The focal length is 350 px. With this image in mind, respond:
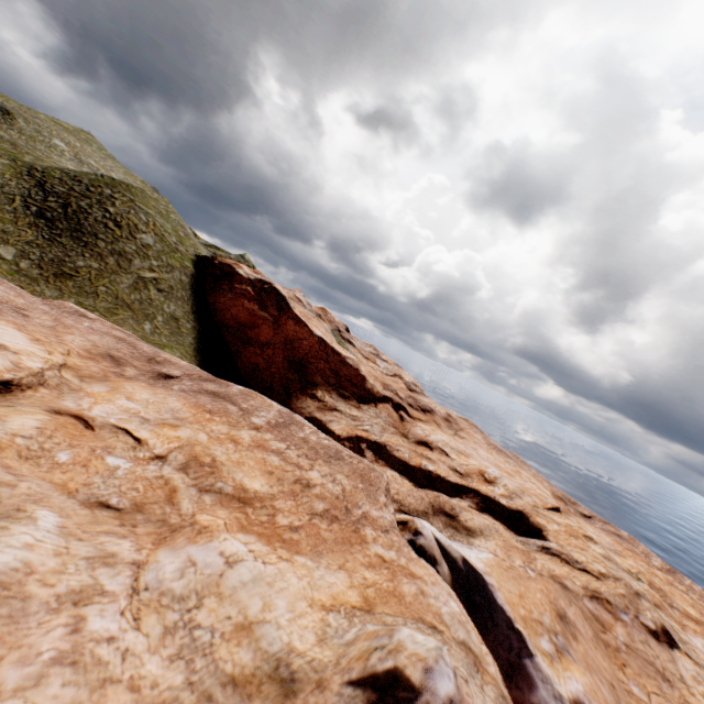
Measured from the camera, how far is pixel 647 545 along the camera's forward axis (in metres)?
75.1

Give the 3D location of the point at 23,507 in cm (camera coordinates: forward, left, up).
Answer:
(1015, 947, -449)

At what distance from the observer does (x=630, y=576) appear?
1006 inches

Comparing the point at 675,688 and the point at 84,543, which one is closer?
the point at 84,543

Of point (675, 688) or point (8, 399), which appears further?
point (675, 688)

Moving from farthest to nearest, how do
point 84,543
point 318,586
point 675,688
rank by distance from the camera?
point 675,688
point 318,586
point 84,543

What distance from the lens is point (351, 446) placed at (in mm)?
30172

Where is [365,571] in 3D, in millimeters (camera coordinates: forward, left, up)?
(13562, -530, -8455)

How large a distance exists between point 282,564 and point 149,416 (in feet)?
31.7

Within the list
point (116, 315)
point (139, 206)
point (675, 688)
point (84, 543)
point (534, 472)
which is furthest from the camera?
point (534, 472)

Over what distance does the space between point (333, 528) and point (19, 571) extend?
9.96m

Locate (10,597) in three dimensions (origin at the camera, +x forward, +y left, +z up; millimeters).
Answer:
(7910, 7675, -5525)

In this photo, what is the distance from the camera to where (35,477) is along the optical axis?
11.5 m

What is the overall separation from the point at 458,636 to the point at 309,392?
23.8 metres

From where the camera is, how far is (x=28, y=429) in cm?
1275

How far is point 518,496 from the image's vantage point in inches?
1172

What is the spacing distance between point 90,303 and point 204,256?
14773 millimetres

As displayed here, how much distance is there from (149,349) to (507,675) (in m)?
24.5

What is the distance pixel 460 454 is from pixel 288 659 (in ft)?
100.0

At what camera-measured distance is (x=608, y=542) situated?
40594 mm

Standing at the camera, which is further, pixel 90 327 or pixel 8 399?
pixel 90 327

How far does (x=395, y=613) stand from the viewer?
12.0m

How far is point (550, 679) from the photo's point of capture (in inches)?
529
